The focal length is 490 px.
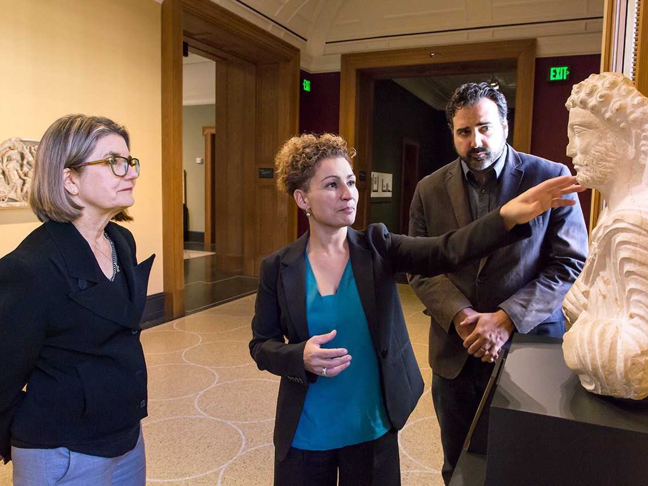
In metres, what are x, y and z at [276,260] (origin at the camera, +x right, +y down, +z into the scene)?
(-0.14, 0.05, 1.49)

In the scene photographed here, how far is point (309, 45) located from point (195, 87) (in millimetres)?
4585

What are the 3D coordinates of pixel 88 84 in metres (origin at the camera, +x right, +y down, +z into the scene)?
(-1.92, -1.29, 4.04)

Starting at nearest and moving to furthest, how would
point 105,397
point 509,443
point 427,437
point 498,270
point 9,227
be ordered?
1. point 509,443
2. point 105,397
3. point 498,270
4. point 427,437
5. point 9,227

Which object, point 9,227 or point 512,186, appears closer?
point 512,186

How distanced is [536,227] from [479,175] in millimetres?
287

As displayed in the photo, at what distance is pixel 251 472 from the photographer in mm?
2343

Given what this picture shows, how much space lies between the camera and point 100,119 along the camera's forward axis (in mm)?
1367

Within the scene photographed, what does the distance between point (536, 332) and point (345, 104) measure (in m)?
5.57

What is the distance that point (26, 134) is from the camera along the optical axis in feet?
11.7

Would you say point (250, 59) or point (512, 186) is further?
point (250, 59)

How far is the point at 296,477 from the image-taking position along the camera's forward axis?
1.41 metres

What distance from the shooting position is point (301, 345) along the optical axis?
1.32 metres

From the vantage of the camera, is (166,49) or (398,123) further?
(398,123)

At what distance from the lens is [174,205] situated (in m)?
4.84

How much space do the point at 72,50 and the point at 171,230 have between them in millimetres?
1752

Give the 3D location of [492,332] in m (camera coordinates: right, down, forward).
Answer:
(0.54, 0.28, 1.58)

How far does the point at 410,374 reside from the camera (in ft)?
4.90

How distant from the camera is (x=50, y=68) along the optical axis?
146 inches

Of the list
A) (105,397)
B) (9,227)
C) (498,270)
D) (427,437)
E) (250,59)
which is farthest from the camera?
(250,59)

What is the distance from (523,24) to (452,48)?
832mm

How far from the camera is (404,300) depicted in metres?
5.89

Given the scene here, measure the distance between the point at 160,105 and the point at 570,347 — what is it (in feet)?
14.9
